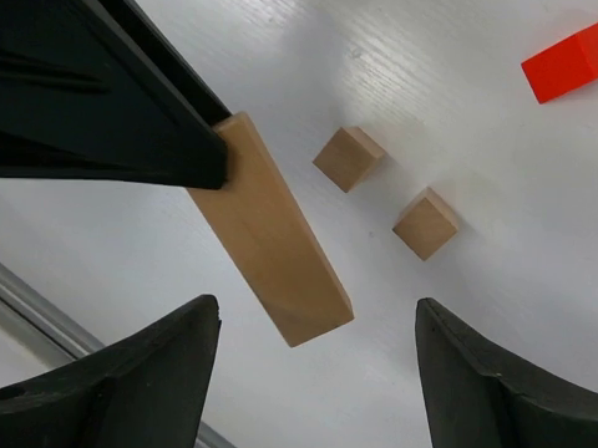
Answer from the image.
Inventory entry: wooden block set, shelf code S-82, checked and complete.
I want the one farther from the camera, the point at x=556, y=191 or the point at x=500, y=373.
point at x=556, y=191
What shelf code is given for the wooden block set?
Shelf code S-82
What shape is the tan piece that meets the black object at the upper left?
It is a long rectangular block.
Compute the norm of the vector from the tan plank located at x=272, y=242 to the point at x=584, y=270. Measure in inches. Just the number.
8.5
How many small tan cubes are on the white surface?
There are two small tan cubes.
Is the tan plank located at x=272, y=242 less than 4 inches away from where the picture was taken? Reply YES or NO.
NO.
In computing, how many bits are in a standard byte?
Eight bits
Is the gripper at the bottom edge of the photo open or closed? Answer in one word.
Open
